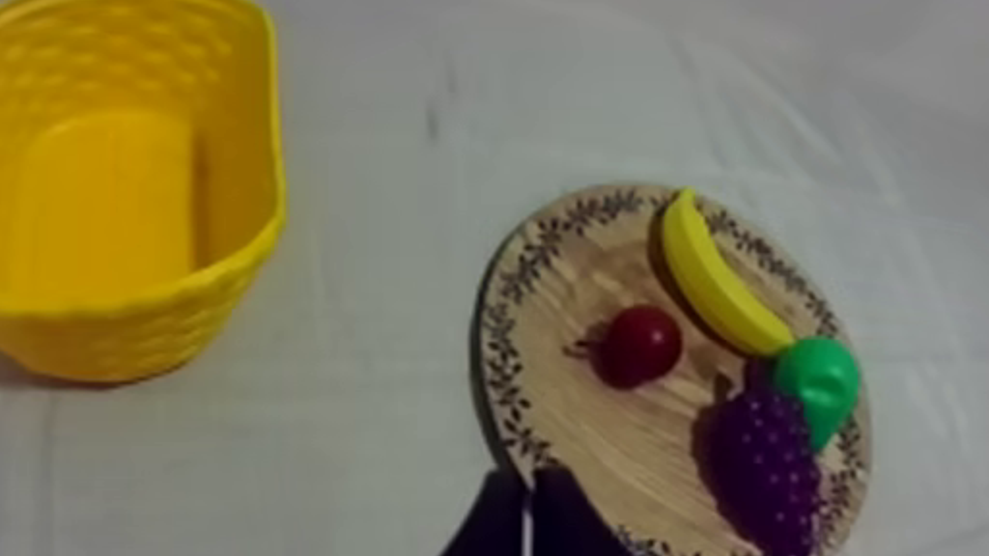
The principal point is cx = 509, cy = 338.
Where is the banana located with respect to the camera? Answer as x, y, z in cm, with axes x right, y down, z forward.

(16.3, -1.6, 52.0)

